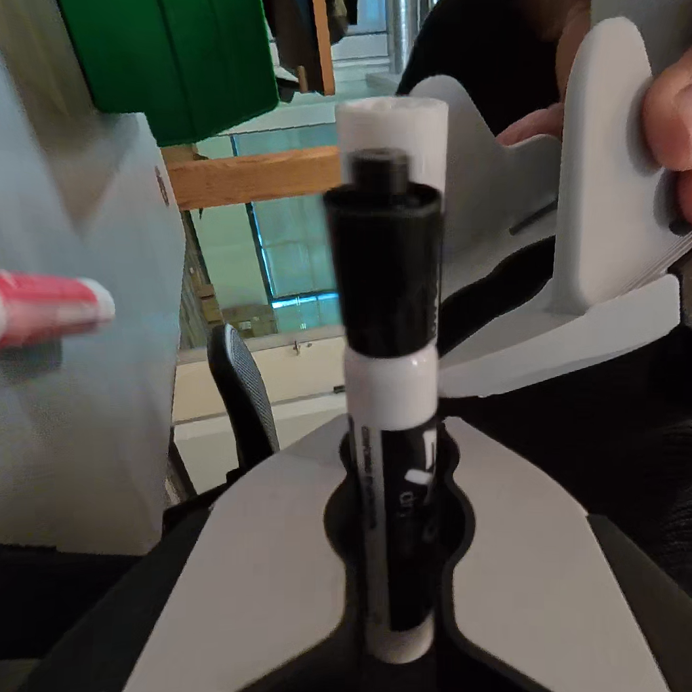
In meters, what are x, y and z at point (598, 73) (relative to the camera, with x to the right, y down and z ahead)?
(0.046, -0.047, 0.101)

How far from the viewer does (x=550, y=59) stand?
0.190 metres

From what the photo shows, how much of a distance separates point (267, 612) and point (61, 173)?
0.766ft

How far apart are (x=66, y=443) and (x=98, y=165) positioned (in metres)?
0.195

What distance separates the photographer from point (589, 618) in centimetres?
6.4

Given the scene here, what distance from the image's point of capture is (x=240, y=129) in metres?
5.443

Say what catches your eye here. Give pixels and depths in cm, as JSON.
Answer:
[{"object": "black dry-erase marker", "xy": [389, 304], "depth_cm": 9.1}]

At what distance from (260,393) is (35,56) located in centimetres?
21.6

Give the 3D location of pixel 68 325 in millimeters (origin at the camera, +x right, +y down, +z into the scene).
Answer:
(-78, -3, 167)

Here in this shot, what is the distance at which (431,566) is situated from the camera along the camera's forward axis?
0.116 metres

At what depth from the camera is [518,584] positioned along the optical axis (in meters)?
0.071

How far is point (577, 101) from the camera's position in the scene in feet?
0.333

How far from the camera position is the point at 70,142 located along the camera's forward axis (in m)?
0.281

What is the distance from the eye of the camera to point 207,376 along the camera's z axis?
12.380 feet

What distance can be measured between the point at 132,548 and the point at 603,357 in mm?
179
